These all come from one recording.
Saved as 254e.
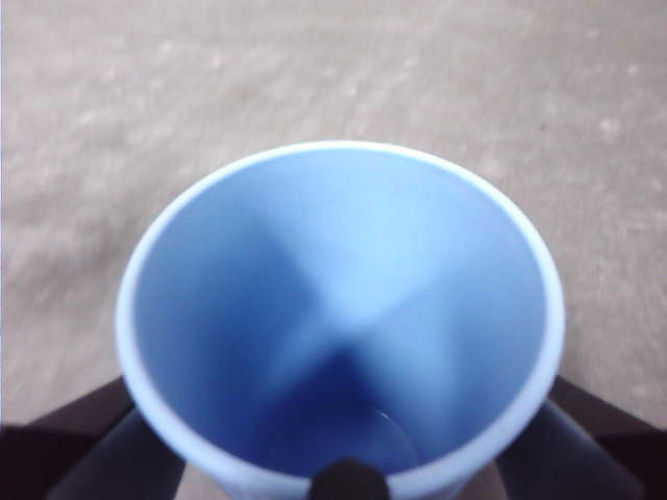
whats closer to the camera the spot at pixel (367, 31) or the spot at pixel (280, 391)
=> spot at pixel (280, 391)
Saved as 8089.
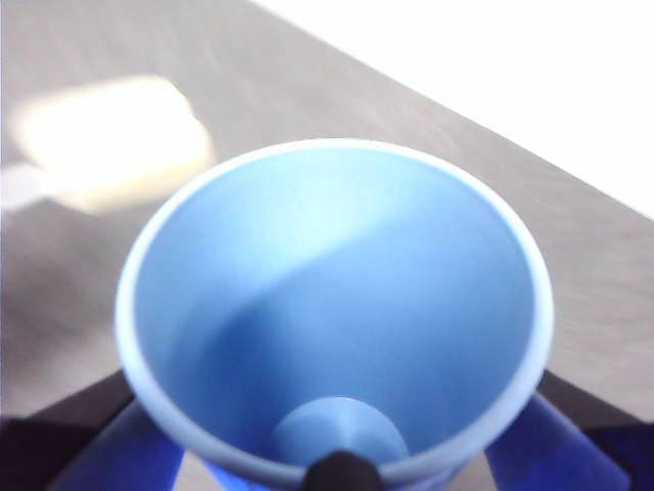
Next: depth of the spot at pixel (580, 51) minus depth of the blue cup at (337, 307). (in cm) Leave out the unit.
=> 45.1
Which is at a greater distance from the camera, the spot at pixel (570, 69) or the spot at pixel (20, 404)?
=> spot at pixel (570, 69)
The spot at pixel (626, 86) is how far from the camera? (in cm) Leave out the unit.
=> 59.0
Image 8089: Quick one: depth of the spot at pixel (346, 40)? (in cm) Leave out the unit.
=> 74.0
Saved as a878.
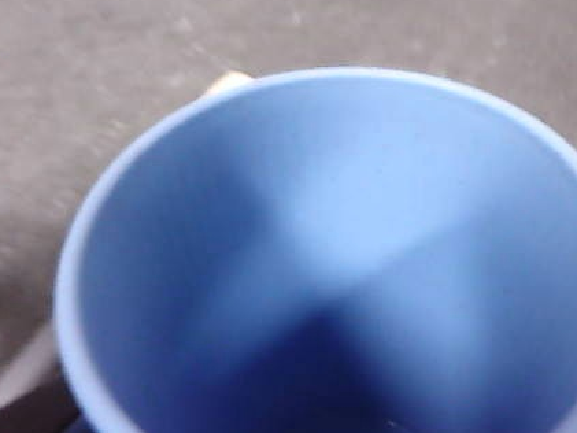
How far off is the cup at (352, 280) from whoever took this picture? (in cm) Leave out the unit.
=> 13.6
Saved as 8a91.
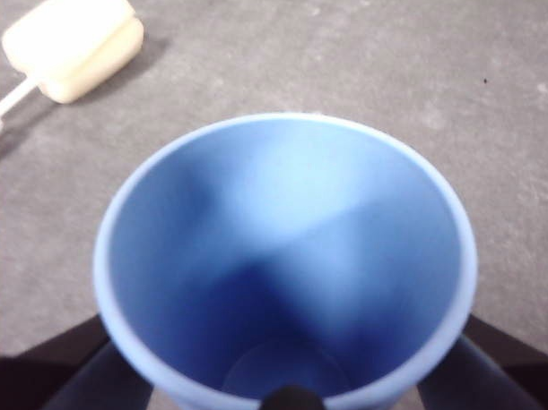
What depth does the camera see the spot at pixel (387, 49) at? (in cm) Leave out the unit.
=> 29.8
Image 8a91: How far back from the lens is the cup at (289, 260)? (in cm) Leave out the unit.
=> 13.5
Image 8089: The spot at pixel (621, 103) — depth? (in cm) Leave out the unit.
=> 60.6
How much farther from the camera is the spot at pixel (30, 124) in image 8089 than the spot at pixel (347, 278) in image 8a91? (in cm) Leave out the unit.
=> 34.1
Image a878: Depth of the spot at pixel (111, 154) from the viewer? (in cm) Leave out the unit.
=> 46.6
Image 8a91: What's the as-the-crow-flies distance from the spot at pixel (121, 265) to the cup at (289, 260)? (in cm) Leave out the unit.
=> 6.3
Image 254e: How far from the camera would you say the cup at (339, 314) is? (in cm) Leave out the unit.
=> 13.8
